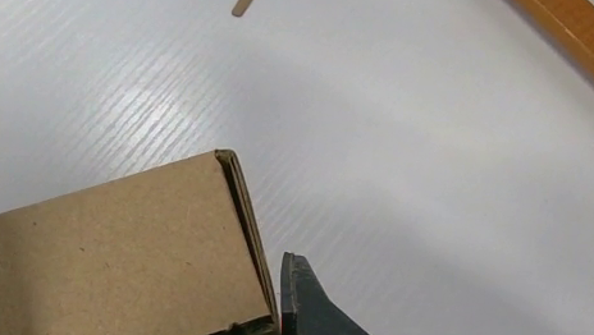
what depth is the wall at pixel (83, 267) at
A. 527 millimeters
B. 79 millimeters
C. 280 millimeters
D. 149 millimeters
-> B. 79 millimeters
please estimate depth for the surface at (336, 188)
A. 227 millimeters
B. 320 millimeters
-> A. 227 millimeters
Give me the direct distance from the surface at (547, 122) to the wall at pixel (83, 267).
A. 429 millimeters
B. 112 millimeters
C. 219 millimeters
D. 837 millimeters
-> C. 219 millimeters
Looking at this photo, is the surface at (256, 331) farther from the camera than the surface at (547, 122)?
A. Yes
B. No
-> B. No
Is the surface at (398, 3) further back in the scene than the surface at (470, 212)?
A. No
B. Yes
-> B. Yes
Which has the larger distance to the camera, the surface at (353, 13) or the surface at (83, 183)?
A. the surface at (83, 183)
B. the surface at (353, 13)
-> B. the surface at (353, 13)
